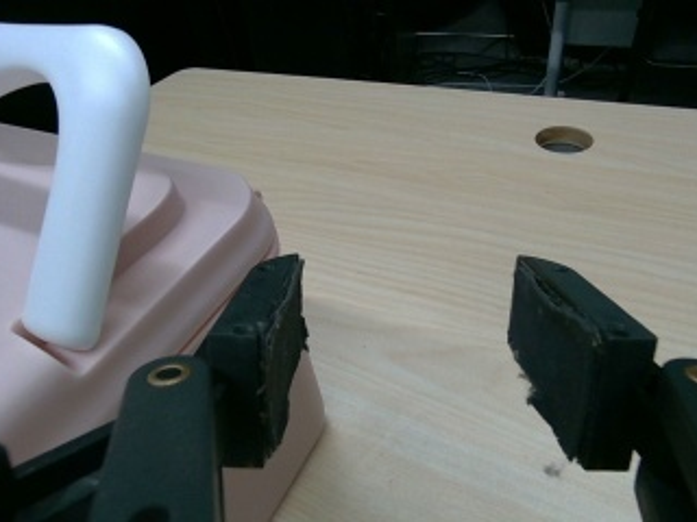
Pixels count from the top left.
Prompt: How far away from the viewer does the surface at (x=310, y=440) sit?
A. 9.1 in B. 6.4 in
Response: A. 9.1 in

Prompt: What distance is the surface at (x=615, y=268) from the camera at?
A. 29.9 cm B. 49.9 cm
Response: A. 29.9 cm

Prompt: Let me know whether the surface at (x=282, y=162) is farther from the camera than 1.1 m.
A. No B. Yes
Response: A. No

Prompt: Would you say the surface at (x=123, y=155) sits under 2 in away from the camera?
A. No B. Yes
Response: A. No

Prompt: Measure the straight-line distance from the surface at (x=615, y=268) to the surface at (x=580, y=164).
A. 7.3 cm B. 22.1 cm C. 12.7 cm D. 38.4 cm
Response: C. 12.7 cm

